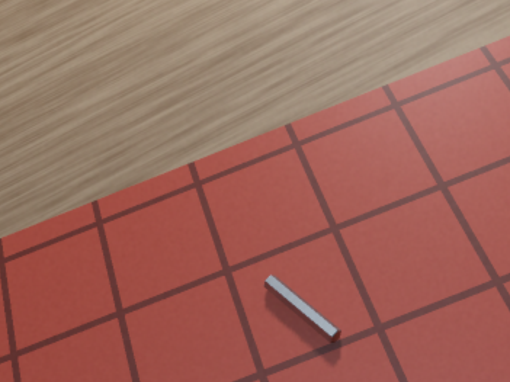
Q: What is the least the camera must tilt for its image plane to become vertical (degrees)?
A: Around 54°.
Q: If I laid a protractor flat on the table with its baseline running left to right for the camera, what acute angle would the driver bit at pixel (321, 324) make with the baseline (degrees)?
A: Around 46°.
